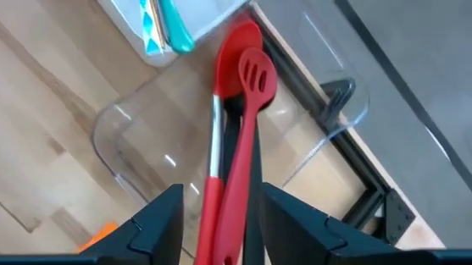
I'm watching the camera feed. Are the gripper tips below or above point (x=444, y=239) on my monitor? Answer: Above
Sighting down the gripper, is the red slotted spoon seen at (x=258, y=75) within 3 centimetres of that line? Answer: Nope
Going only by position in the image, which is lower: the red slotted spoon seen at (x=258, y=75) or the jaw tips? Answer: The jaw tips
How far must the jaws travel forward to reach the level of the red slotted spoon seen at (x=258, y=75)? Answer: 24.3 centimetres
